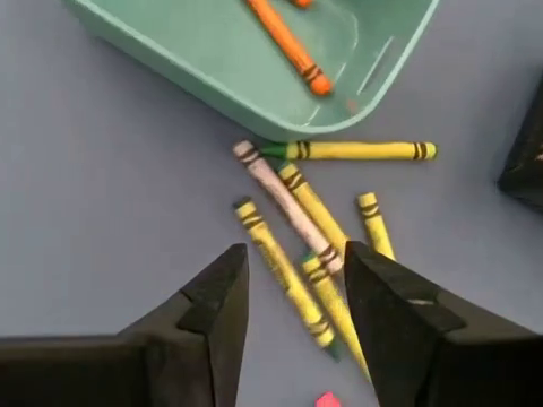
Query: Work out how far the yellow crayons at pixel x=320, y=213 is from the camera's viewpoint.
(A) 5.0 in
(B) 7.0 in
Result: (B) 7.0 in
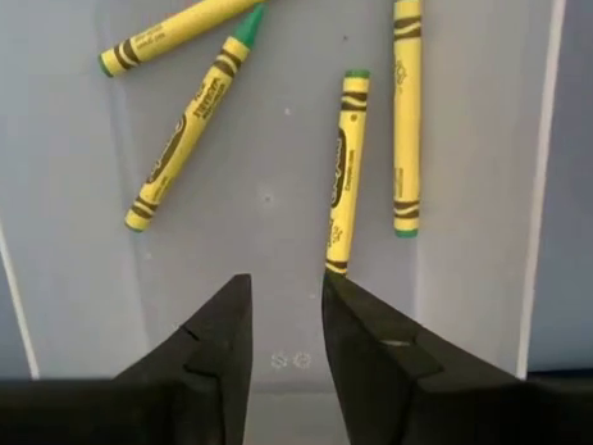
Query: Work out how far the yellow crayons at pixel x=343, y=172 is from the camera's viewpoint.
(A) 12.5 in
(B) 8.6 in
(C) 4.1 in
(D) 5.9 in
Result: (D) 5.9 in
